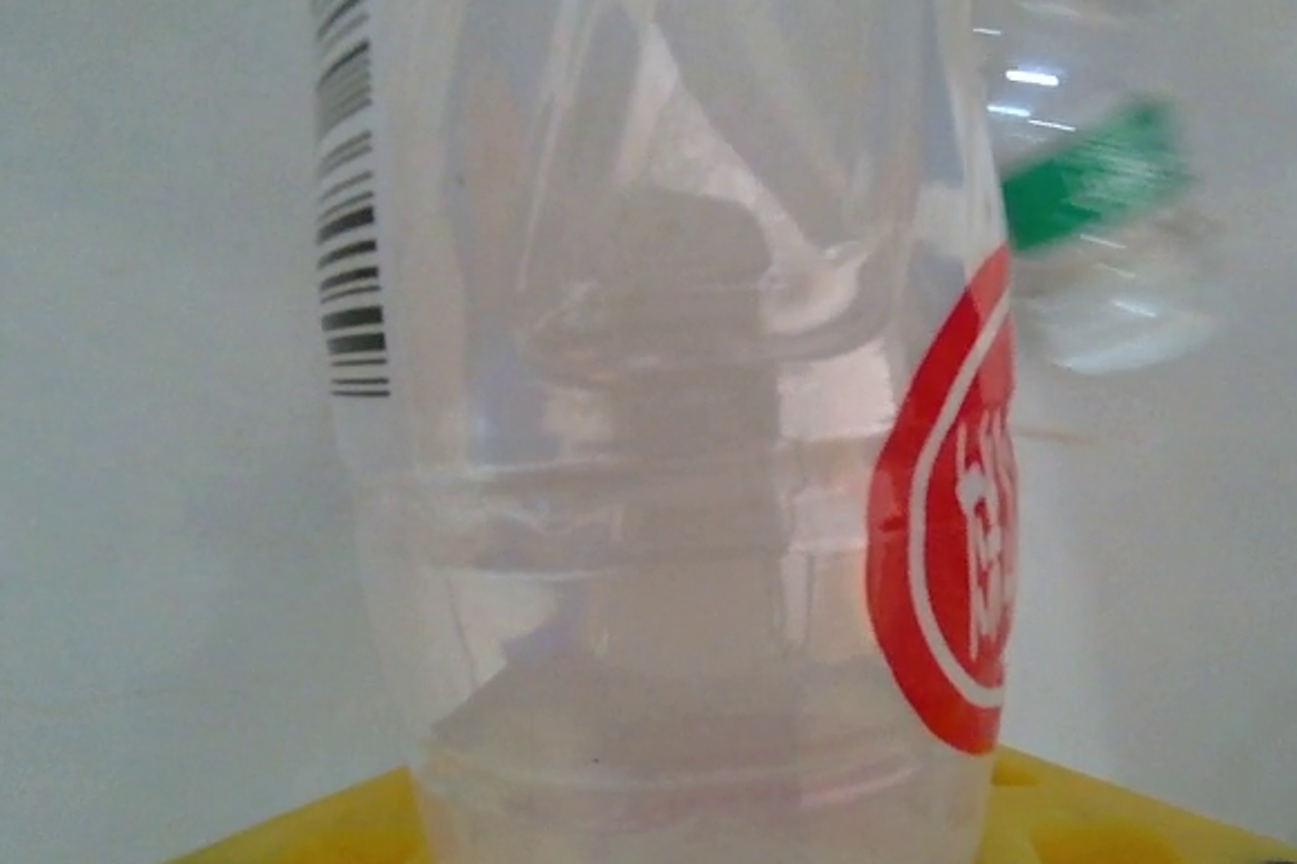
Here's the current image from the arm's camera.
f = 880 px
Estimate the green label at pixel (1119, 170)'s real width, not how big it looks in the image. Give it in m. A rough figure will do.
0.02 m.
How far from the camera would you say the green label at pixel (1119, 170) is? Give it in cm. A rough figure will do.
17 cm.
